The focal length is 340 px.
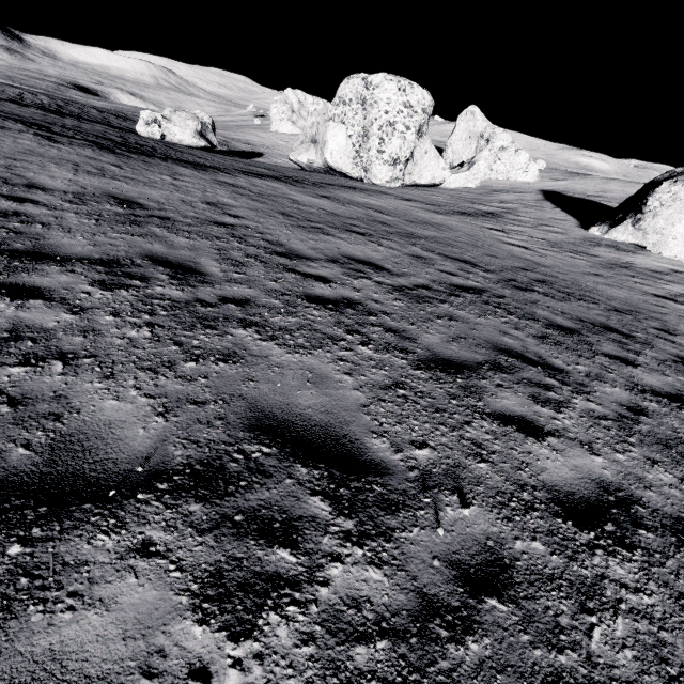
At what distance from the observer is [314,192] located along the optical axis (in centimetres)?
1602

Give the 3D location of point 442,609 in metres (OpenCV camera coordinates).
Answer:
(0.59, 1.57, 2.00)

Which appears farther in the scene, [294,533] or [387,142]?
[387,142]

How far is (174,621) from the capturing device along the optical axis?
1.69 m

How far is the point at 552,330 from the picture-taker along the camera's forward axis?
687cm

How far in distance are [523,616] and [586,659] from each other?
1.16 ft

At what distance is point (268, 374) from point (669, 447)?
16.0 feet

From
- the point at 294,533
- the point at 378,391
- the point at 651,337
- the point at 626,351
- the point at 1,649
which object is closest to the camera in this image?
the point at 1,649

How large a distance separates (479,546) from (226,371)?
2628mm

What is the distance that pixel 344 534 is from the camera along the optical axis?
2254mm

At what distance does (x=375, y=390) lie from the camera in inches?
147

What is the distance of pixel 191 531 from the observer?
6.77 ft

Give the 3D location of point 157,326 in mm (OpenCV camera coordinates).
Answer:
(-2074, -174, 3848)

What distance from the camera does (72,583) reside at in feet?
5.67

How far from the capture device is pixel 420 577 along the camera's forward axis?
213 centimetres

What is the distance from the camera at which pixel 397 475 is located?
2.79m

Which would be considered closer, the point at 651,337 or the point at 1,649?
the point at 1,649

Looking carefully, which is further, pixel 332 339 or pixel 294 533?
pixel 332 339

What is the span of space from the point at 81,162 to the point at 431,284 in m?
11.0

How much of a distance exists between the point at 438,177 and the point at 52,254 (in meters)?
32.4

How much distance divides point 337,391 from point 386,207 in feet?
49.7

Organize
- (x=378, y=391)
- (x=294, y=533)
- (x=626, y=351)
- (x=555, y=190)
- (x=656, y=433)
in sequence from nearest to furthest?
(x=294, y=533), (x=378, y=391), (x=656, y=433), (x=626, y=351), (x=555, y=190)

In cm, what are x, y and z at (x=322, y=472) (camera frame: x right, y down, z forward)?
(-15, 101, 263)
